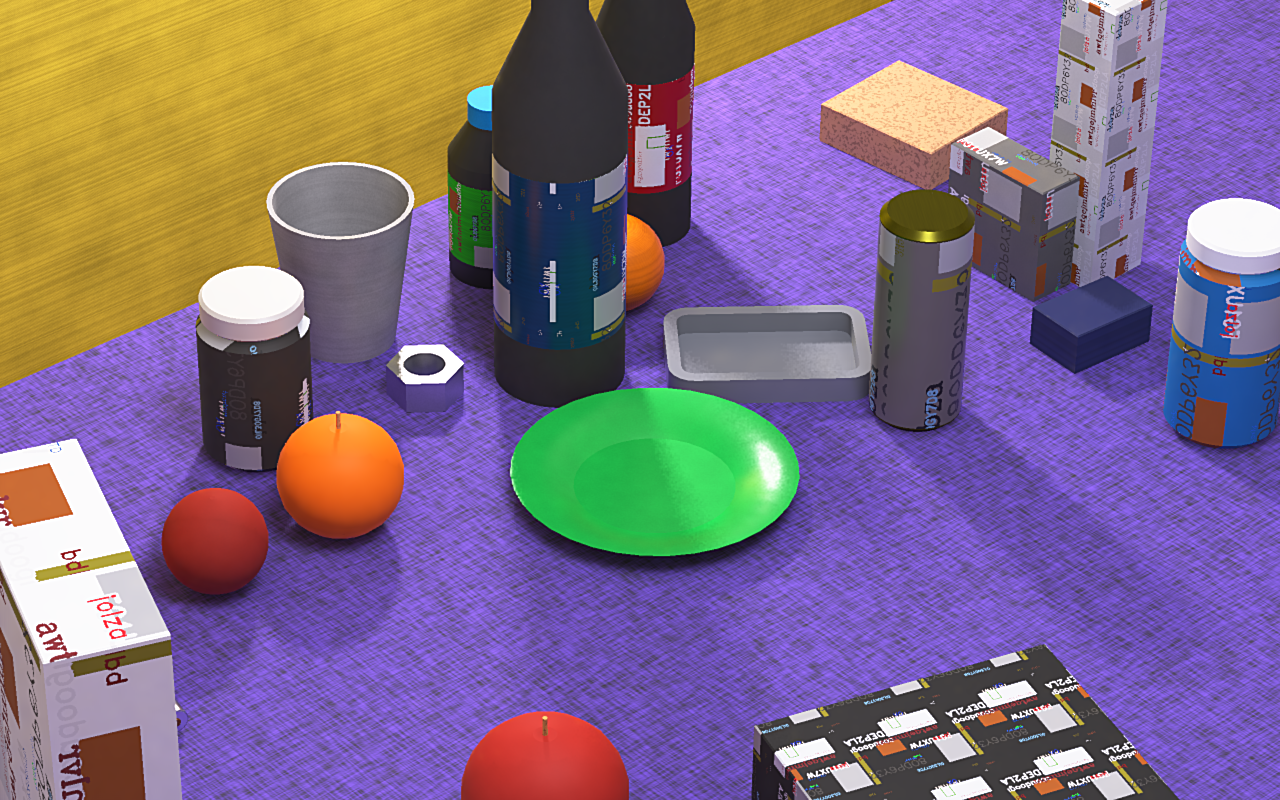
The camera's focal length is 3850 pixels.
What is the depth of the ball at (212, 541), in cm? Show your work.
True size: about 5.6 cm
Endpoints: (161, 541), (268, 541)
Apparent size = 268 - 161 = 107 px
Distance from the camera = focal length * true size / apparent size = 3850 * 5.6 / 107 = 201.5 cm
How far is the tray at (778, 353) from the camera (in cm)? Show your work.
True size: about 11.9 cm
Endpoints: (664, 356), (870, 352)
Apparent size = sqrt((870 - 664)^2 + (356 - 352)^2) = 206 px
Distance from the camera = focal length * true size / apparent size = 3850 * 11.9 / 206 = 222.4 cm
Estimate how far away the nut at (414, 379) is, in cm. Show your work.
True size: about 4.4 cm
Endpoints: (386, 379), (463, 379)
Apparent size = 463 - 386 = 77 px
Distance from the camera = focal length * true size / apparent size = 3850 * 4.4 / 77 = 220.0 cm
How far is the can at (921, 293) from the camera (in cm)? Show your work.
True size: about 14.1 cm
Endpoints: (911, 431), (929, 189)
Apparent size = sqrt((929 - 911)^2 + (431 - 189)^2) = 243 px
Distance from the camera = focal length * true size / apparent size = 3850 * 14.1 / 243 = 223.4 cm
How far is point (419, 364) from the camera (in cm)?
221.6
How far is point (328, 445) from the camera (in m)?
2.062
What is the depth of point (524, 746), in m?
1.838
